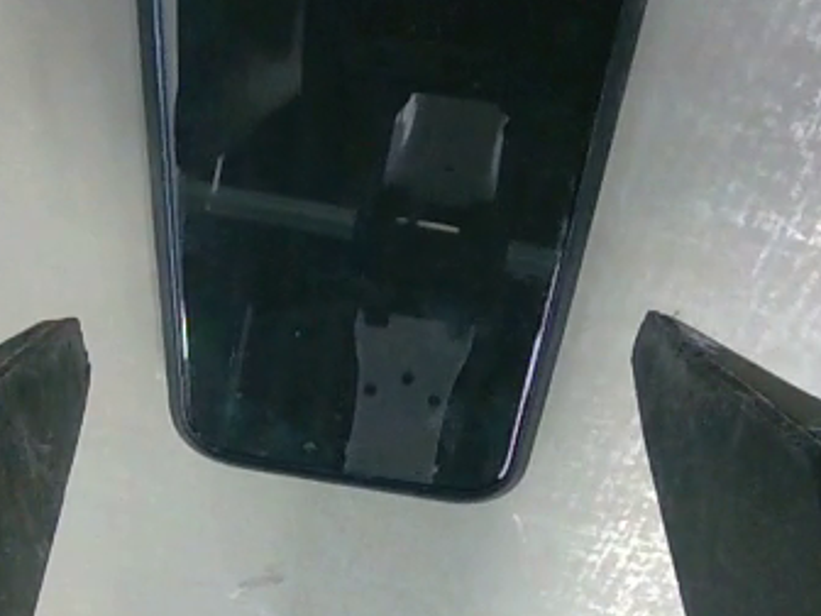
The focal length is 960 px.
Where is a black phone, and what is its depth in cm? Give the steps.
Pixel: (399, 1)
Endpoints: (143, 65), (617, 113)
Apparent span = sqrt((617 - 143)**2 + (113 - 65)**2) = 476 px
Physical span ~ 7.5 cm
Distance from the camera = focal length * physical span / apparent span = 960 * 7.5 / 476 = 15.1 cm
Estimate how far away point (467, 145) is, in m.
0.153
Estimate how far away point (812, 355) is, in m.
0.176
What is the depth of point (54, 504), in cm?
13.7
